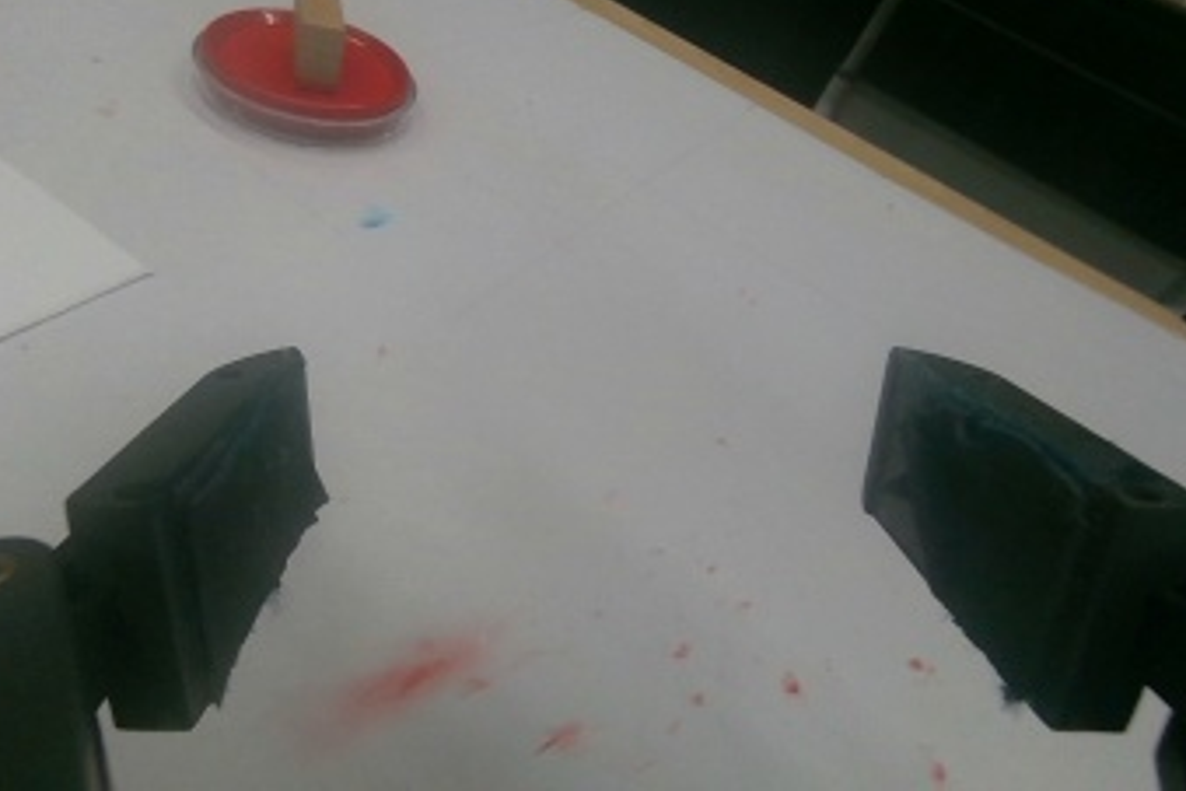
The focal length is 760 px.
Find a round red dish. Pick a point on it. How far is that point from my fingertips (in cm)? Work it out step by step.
Where the fingertips would meet: pixel (590, 429), depth ~ 11.2 cm
Round red dish: pixel (246, 43), depth ~ 28.0 cm
Ahead = object depth - fingertip depth = 28.0 - 11.2 = 16.8 cm
Right of the fingertips ~ -11.3 cm
Down from the fingertips ~ -13.0 cm
Straight-line distance = sqrt(ahead**2 + right**2 + down**2) = sqrt(16.8**2 + (-11.3)**2 + (-13.0)**2) = 24.1 cm
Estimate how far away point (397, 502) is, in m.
0.18
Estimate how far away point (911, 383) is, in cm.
9.1
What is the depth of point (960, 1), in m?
1.37
